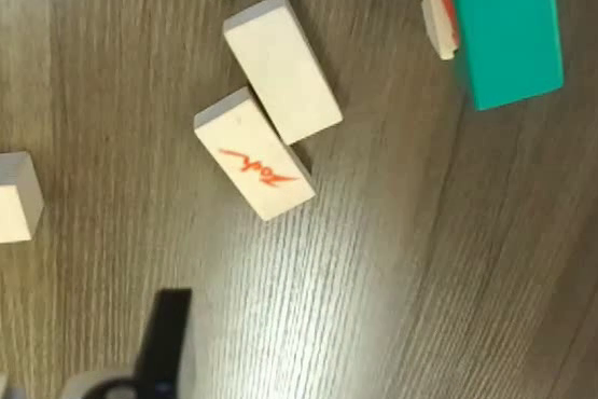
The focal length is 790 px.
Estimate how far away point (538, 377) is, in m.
0.497
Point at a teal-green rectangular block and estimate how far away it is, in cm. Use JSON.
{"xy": [511, 9], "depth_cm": 24.6}
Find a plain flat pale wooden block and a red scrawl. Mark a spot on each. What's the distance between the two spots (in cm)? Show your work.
Plain flat pale wooden block: at (283, 72), depth ≈ 33.6 cm
Red scrawl: at (249, 164), depth ≈ 36.3 cm
Offset in the image plane ≈ 4.0 cm
Depth offset = 36.3 - 33.6 = 2.7 cm
Straight-line distance = √(offset in the image plane² + depth offset²) = √(4.0² + 2.7²) = 4.8 cm
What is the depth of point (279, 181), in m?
0.371
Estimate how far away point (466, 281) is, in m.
0.441
